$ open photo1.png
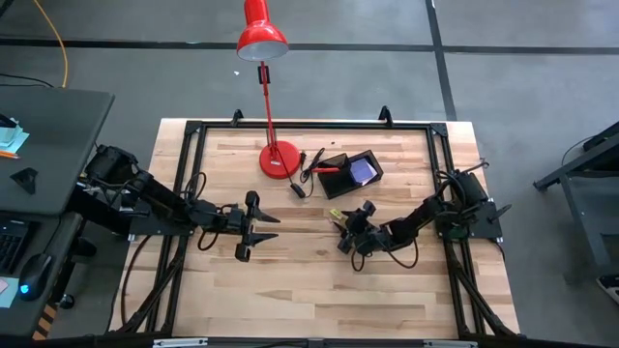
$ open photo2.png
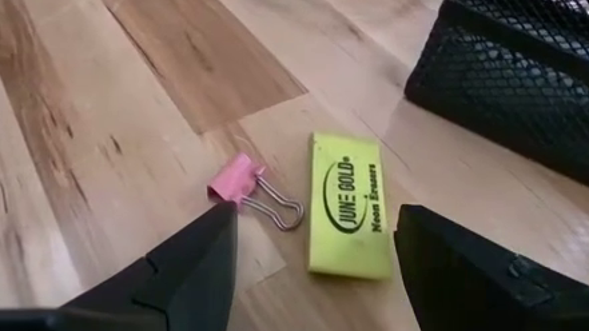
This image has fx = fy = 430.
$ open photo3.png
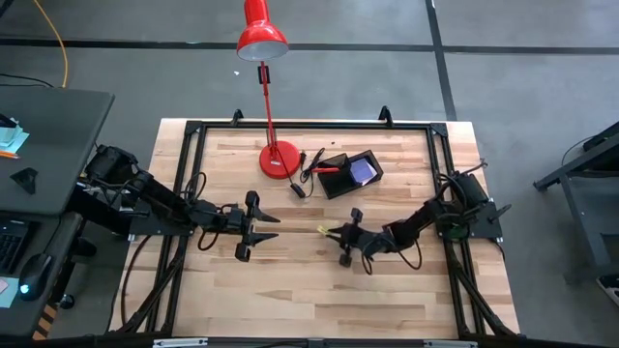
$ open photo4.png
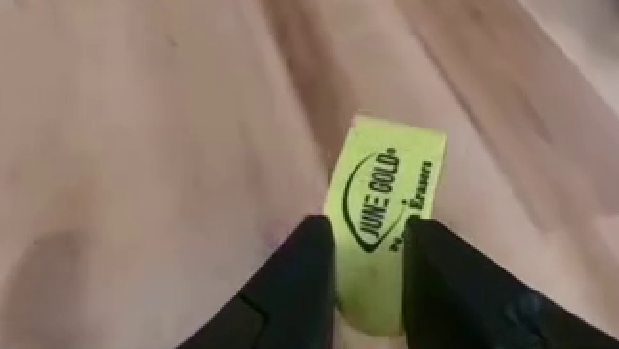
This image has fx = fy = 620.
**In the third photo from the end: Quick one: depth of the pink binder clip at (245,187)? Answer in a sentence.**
The scene depth at the pink binder clip at (245,187) is 4.8 inches.

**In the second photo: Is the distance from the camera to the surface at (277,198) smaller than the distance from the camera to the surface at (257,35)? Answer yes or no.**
yes

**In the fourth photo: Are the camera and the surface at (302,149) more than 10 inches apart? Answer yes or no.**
no

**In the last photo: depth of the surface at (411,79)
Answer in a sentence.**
The range from the camera to the surface at (411,79) is 7.1 inches.

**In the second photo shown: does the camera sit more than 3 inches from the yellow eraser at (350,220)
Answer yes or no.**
yes

